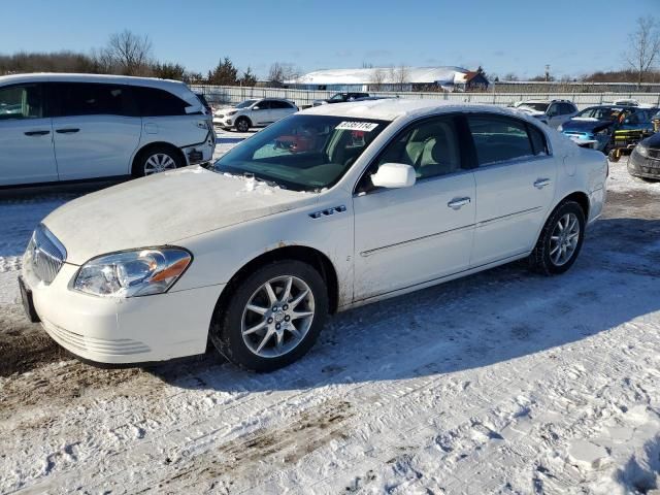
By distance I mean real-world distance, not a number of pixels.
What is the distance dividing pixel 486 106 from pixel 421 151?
106 centimetres

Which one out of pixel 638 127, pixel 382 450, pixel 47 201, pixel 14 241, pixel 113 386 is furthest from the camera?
pixel 638 127

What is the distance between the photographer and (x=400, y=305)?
453 cm

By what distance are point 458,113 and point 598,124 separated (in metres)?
13.6

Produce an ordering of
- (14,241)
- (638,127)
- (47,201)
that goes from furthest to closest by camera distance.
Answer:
(638,127) > (47,201) > (14,241)

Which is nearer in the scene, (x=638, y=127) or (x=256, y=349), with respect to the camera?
(x=256, y=349)

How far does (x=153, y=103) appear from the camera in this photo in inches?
340

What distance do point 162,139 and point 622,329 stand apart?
6.81 m

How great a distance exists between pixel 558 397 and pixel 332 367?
1.33 meters

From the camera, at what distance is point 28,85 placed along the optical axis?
759cm

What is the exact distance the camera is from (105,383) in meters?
3.34

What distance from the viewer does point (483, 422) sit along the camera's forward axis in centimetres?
300

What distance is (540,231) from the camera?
16.5 feet

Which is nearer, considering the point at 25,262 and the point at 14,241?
the point at 25,262

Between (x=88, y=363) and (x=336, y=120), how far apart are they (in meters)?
2.51

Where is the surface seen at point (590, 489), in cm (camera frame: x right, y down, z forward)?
(114, 106, 249)

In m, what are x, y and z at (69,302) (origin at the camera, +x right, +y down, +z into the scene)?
(-1.37, 0.29, 2.98)

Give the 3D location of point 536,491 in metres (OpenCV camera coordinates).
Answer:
(0.91, 1.07, 2.50)

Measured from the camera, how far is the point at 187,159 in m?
8.94

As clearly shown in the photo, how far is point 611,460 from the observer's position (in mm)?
2658

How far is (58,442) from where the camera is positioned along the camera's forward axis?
9.13ft

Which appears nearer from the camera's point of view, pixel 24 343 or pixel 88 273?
pixel 88 273

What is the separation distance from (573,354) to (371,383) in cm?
143
